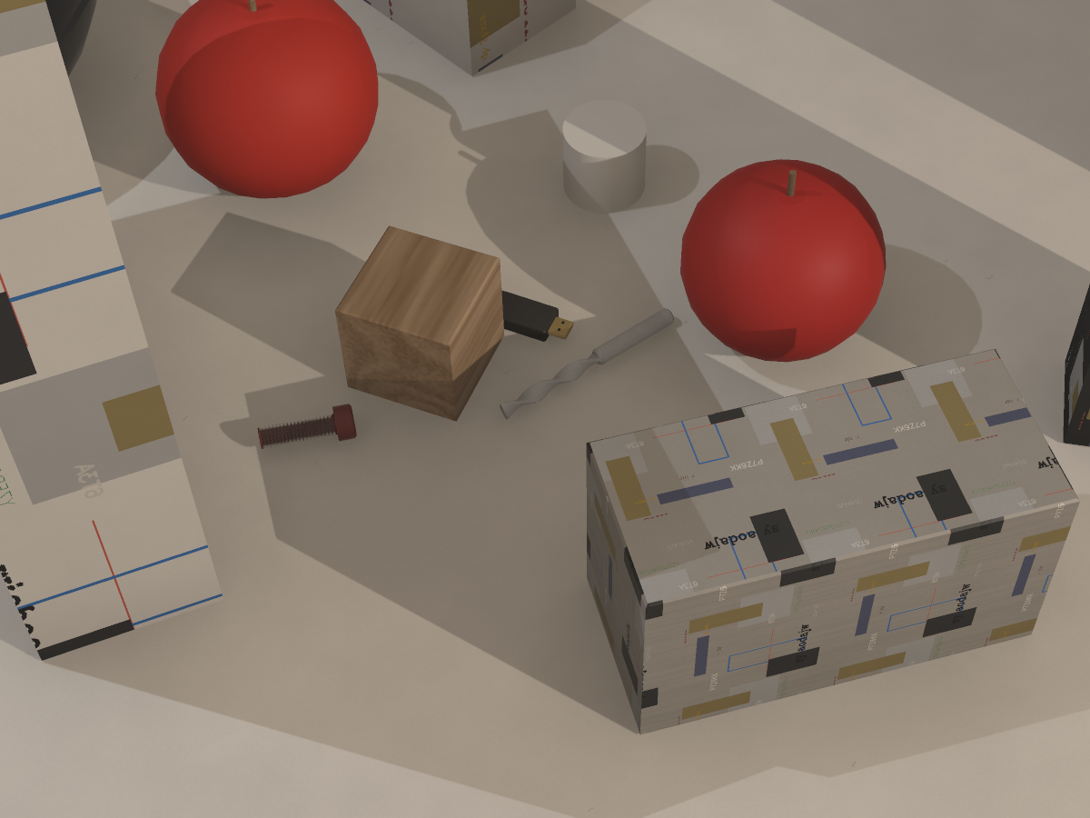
From the image, the width of the box @ <822, 537> is estimated at 9.5 cm.
Lengthwise, the box @ <822, 537> comes in at around 15.1 cm.
The distance between the lens and the drill bit @ <596, 357> is 65.6 cm.
